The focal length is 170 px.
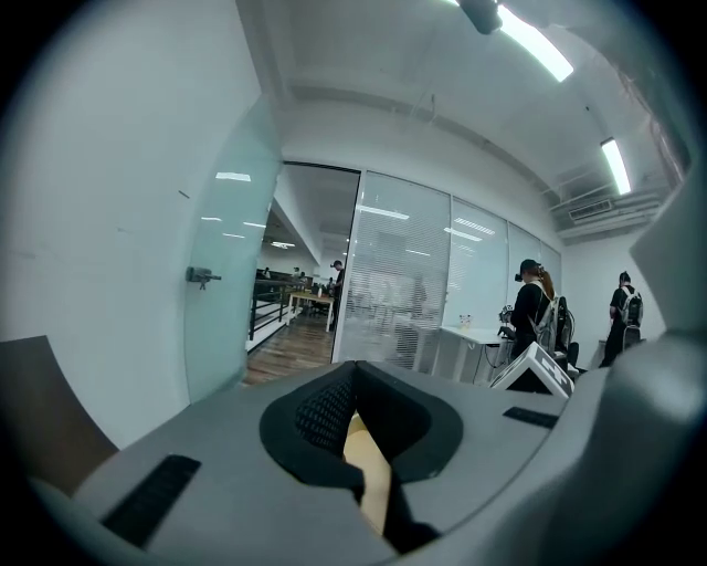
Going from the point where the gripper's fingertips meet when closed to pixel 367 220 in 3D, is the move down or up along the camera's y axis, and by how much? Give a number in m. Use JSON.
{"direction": "up", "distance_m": 0.772}

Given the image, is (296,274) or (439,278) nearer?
(439,278)

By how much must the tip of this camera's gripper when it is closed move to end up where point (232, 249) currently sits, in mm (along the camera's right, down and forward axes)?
(-1044, -332, 1097)

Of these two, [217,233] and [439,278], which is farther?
[439,278]

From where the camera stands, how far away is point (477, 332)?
174.8 cm

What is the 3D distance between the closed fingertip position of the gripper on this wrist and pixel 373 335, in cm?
180.7

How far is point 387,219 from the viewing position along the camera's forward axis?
75.44 inches

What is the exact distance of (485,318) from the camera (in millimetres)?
2128

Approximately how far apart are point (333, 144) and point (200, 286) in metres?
2.24

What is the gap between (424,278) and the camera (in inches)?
77.27

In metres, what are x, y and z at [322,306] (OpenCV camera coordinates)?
(-1.143, 0.804, 5.458)

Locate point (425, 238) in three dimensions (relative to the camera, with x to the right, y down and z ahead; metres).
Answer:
(0.871, -0.558, 1.992)

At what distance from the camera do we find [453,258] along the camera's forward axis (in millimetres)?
2054

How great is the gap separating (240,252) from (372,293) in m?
1.39

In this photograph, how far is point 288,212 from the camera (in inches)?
122.39

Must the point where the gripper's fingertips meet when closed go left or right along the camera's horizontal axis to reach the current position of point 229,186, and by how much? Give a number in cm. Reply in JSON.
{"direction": "left", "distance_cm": 96.5}

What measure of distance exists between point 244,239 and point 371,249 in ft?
4.29

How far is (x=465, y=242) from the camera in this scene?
211.2 centimetres

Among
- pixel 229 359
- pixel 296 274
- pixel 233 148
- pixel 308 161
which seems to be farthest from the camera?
pixel 296 274

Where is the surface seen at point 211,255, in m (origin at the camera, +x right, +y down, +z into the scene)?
(-1.017, -0.187, 0.958)

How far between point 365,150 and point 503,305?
3.14m

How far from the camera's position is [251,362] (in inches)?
77.04

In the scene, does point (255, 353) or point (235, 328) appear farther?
point (255, 353)

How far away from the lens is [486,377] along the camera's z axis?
6.086ft

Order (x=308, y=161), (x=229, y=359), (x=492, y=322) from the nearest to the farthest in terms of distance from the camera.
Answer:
(x=229, y=359) → (x=308, y=161) → (x=492, y=322)

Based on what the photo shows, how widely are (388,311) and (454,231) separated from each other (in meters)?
1.45

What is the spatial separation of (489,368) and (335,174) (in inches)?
142.01
